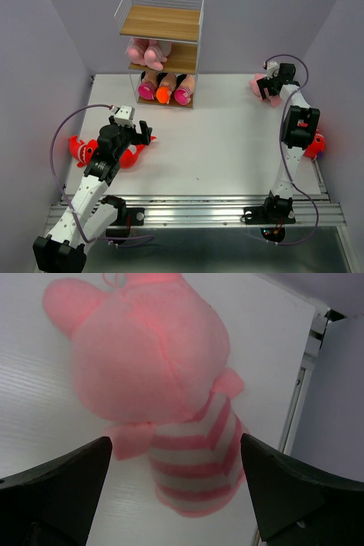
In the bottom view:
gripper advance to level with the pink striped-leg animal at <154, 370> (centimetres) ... 1.6
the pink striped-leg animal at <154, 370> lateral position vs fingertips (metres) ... left by 0.010
